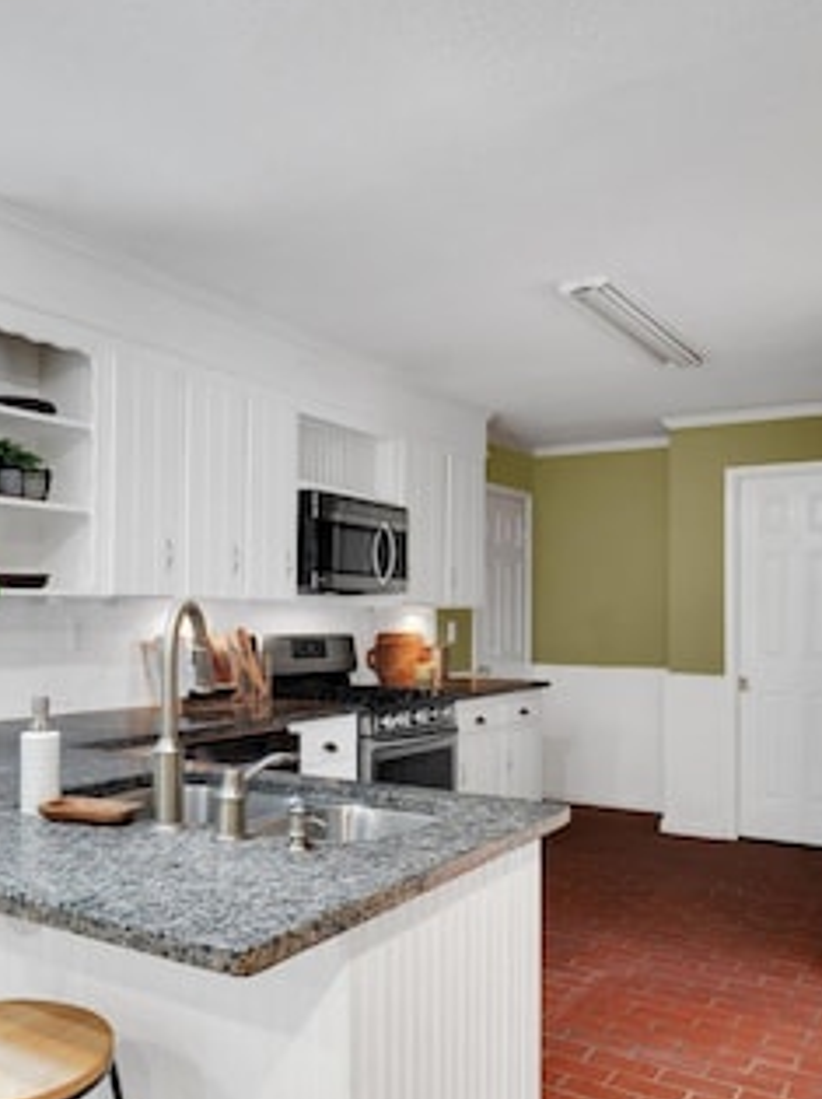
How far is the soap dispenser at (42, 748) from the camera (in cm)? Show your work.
Endpoints: (40, 695), (39, 814)
Physical size ≈ 23.2 cm
Size in the image = sqrt((40 - 39)^2 + (814 - 695)^2) = 119 px
Focal length ≈ 1050 px
Distance from the camera = focal length * physical size / size in the image = 1050 * 23.2 / 119 = 204.7 cm
